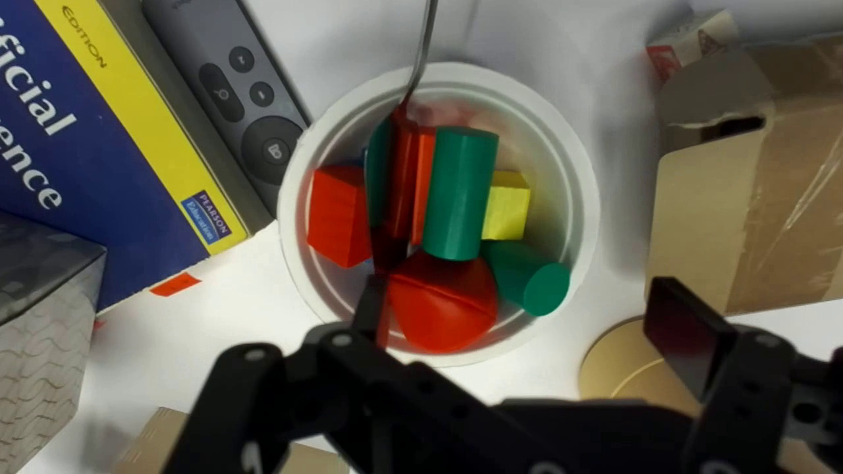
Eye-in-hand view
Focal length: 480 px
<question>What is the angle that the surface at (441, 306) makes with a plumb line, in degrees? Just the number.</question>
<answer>77</answer>
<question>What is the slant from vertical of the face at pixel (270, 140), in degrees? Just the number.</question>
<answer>89</answer>
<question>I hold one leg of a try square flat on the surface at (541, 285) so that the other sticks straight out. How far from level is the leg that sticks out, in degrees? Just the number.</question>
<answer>69</answer>
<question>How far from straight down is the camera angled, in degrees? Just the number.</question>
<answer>20</answer>
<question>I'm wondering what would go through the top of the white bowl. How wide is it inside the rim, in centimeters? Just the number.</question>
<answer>14</answer>
